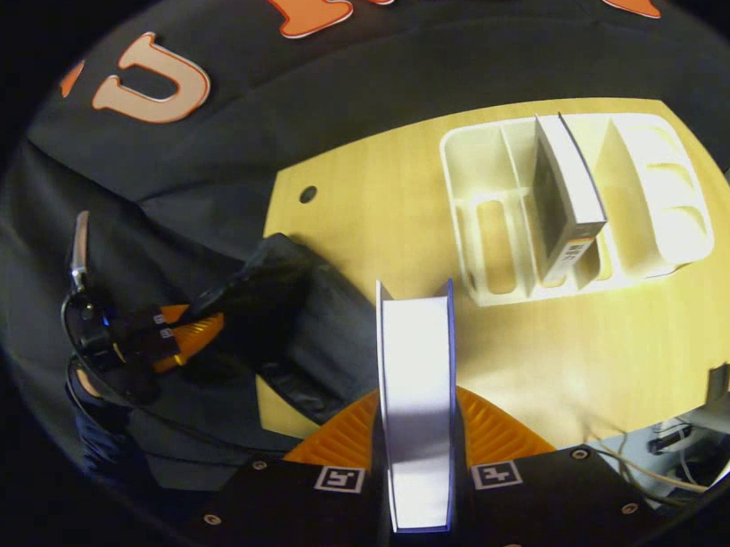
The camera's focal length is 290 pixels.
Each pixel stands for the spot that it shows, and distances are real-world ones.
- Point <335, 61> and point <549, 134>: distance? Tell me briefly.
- Around 39.4 centimetres.
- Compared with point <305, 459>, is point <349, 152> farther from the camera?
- yes
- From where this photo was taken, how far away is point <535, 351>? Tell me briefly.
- About 37.3 centimetres from the camera.
